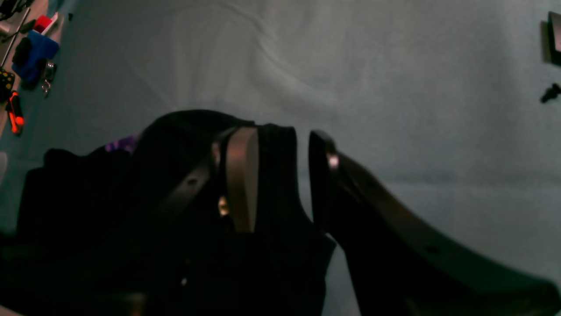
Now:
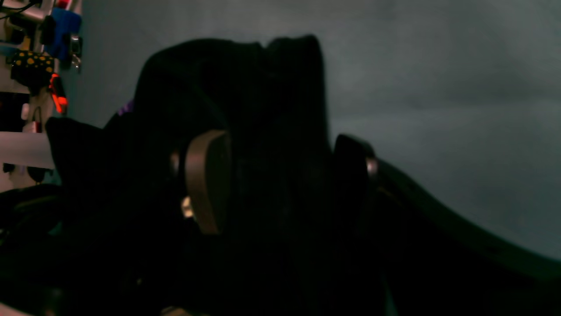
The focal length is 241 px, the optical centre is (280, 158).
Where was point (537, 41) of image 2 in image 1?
[404, 156]
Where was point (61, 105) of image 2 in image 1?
[17, 125]
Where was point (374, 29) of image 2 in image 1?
[327, 132]
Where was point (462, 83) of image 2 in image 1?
[371, 171]
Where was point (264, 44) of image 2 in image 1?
[255, 123]
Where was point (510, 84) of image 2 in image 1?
[392, 175]
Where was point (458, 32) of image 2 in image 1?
[370, 144]
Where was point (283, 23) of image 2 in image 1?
[271, 113]
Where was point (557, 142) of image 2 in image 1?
[411, 208]
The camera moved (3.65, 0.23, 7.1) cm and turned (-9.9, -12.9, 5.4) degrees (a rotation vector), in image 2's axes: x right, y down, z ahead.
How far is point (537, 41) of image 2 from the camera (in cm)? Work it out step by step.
In image 1: (404, 156)
Lens distortion: too large to triangulate
Estimated depth ≈ 9.3 cm
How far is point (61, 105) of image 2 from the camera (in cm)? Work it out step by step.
In image 1: (17, 125)
Lens distortion: too large to triangulate
Estimated depth ≈ 46.7 cm
